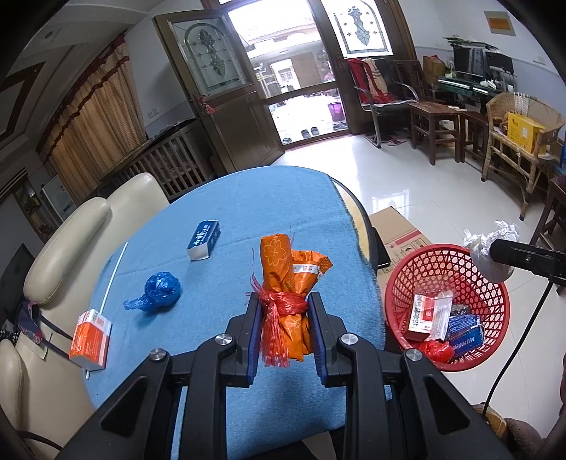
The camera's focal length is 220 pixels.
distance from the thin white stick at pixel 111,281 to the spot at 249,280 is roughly 0.54 m
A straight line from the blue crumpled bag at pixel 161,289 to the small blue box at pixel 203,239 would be 0.14 m long.
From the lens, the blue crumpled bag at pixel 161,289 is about 0.35 m away.
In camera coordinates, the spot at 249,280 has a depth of 0.36 m.
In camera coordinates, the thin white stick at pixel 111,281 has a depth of 0.54 m.
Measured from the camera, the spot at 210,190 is 0.75 m away.
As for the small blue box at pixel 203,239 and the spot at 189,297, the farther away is the small blue box at pixel 203,239.
